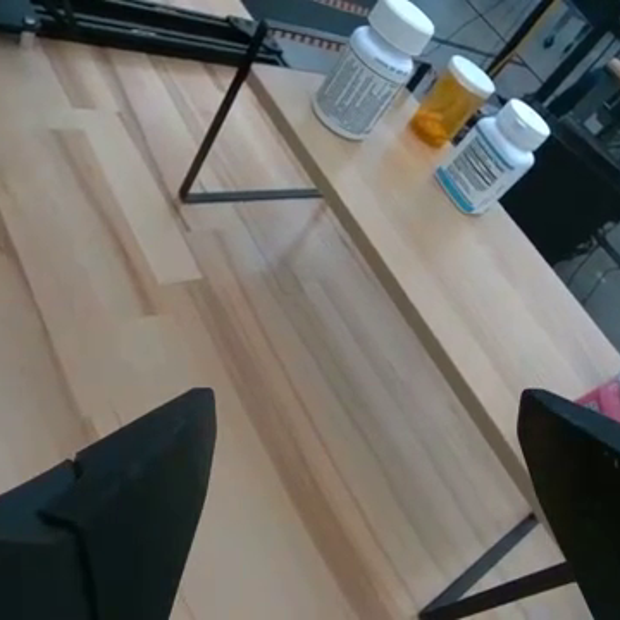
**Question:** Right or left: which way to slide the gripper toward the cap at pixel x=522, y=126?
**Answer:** With respect to the fingers, the cap at pixel x=522, y=126 is located on the right.

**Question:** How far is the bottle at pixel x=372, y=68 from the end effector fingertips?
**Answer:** Straight-line range from the fingertips to the bottle at pixel x=372, y=68: 34.0 cm.

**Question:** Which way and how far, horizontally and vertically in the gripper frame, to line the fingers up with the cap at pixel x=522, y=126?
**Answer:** The in-plane displacement from the gripper axis to the cap at pixel x=522, y=126 amounts to 13.6 cm right and 4.1 cm up.

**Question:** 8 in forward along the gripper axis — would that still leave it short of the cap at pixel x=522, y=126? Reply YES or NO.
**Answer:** YES.

